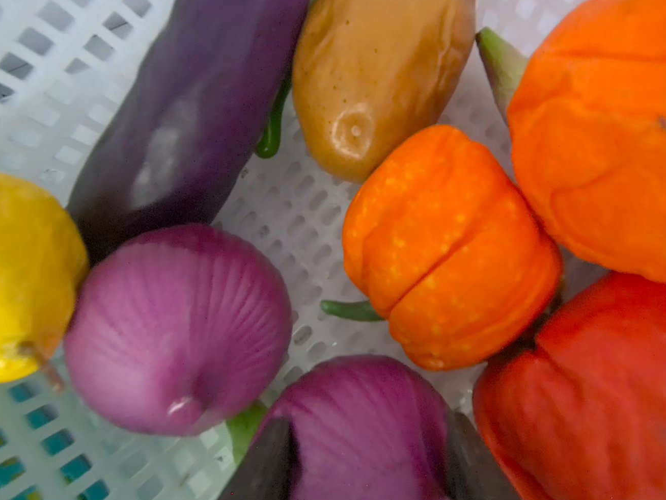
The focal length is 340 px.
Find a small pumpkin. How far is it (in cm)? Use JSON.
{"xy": [452, 260], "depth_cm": 8.8}
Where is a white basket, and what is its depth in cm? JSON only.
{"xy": [21, 26], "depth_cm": 11.4}
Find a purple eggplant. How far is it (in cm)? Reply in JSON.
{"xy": [174, 149], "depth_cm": 12.5}
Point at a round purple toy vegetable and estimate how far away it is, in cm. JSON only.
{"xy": [177, 338], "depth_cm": 10.7}
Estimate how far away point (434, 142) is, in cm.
9.5
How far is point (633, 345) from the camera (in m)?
0.081
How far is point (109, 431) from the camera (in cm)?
12.2
